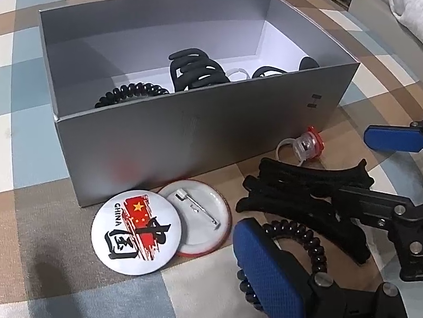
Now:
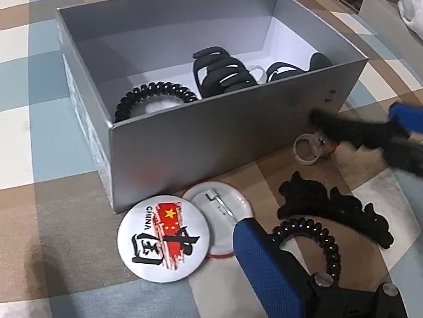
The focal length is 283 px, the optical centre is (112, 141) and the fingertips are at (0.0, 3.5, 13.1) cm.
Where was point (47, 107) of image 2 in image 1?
[29, 114]
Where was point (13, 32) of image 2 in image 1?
out of view
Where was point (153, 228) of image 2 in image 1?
[123, 223]
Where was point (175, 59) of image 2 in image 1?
[158, 61]
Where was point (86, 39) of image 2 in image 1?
[65, 40]
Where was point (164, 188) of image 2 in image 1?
[138, 184]
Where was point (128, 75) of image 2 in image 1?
[111, 76]
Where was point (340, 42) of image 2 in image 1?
[330, 44]
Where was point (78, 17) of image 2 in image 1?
[56, 18]
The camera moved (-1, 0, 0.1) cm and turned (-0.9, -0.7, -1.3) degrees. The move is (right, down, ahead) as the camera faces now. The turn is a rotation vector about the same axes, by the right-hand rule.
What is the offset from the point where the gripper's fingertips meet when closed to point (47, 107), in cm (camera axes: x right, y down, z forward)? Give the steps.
Match in image 1: (29, 114)
Lens distortion: small
Corrected for the turn = (29, 114) rotated by (0.9, 0.7, 1.3) degrees = (33, 108)
Disparity in x = 33 − 47 = -14 px
Pixels from centre = 33 − 112 = -79 px
Depth = (focal length × move right − pixels from centre × move ahead) / disparity = (283 × (-1) − (-79) × 0.1) / (-14) = (-283 − (-7.9)) / (-14) = -275.1 / (-14) = 19.7 cm
Right of the camera = (x − centre x) × depth / focal length = (47 − 112) × 19.7 / 283 = -4.5 cm
Down from the camera = (y − centre y) × depth / focal length = (107 − 141) × 19.7 / 283 = -2.4 cm
From the fingertips = (right, down, depth) − fingertips = (-4.5, -2.4, 19.7) − (0.0, 3.5, 13.1) = (-4.5, -5.9, 6.6) cm
Is that point where the fingertips would close? no
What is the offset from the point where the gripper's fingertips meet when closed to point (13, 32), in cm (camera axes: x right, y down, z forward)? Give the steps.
Match in image 1: out of view, so can't triangulate
Estimated depth ≈ 25.6 cm
Right of the camera ≈ -9.9 cm
Down from the camera ≈ -10.9 cm
From the fingertips = (right, down, depth) − fingertips = (-9.9, -10.9, 25.6) − (0.0, 3.5, 13.1) = (-9.9, -14.4, 12.5) cm
Is that point where the fingertips would close? no
